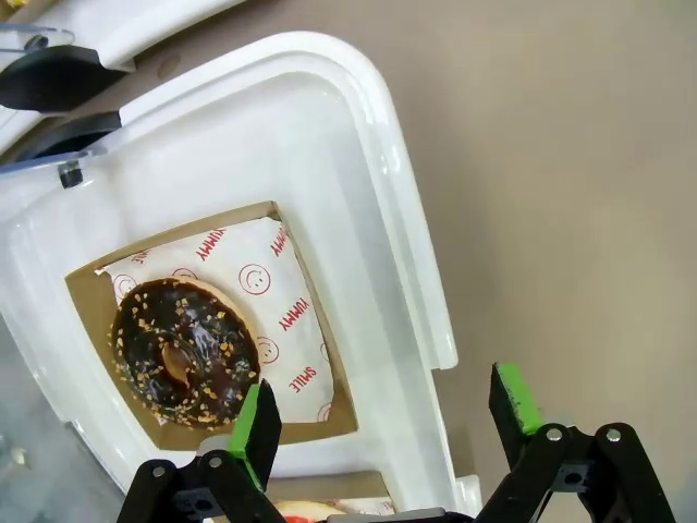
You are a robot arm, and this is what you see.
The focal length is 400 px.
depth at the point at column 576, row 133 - 0.179 m
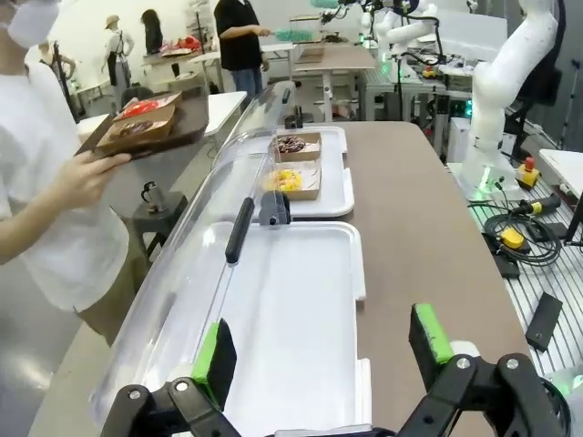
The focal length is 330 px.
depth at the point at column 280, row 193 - 0.601 m
